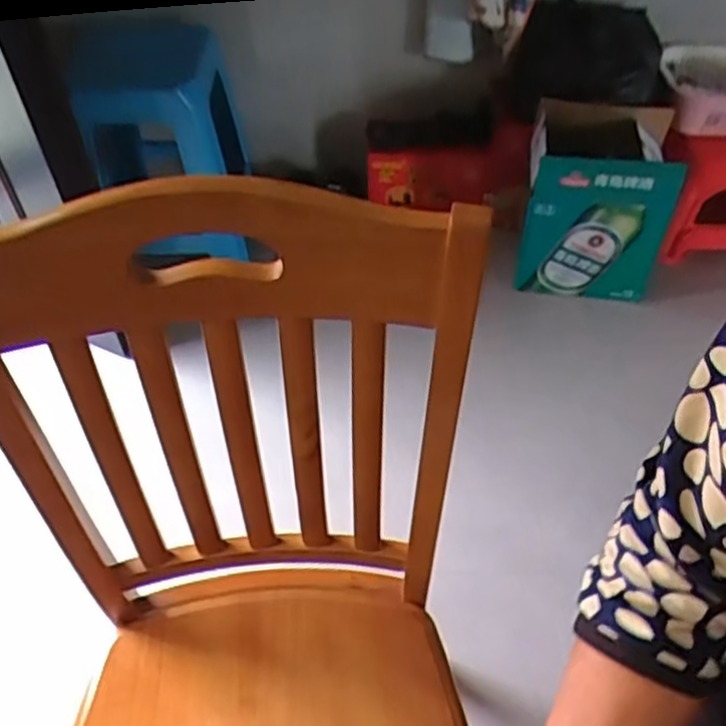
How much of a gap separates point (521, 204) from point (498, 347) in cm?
45.6

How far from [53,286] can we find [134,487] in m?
0.25

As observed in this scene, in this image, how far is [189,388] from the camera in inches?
25.21

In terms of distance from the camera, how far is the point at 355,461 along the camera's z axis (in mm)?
718

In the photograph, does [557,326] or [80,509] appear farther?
[557,326]

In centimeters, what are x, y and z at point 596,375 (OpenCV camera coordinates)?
(52.4, 2.8, 166.6)

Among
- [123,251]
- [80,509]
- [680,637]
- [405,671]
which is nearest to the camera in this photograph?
[680,637]

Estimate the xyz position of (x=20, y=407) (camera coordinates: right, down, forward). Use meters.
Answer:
(-0.280, 0.036, 0.606)

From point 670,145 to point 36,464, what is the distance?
142.4 cm

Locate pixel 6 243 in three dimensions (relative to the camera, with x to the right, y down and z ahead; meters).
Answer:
(-0.238, -0.080, 0.494)

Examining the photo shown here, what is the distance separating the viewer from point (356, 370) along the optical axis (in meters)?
0.63

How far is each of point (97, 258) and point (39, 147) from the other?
79.4cm

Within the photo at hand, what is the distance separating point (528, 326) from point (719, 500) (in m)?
1.34

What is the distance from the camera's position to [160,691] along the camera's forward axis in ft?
2.42

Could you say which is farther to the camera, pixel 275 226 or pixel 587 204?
pixel 587 204

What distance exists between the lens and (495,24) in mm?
1579

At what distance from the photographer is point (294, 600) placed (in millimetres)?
809

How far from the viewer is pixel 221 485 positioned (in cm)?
73.2

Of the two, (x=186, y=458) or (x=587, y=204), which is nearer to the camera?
(x=186, y=458)

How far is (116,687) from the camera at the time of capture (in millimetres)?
761

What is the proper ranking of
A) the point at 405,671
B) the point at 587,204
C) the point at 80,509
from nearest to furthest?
the point at 80,509, the point at 405,671, the point at 587,204

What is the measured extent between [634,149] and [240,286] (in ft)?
4.03

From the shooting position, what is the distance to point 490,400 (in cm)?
156.0
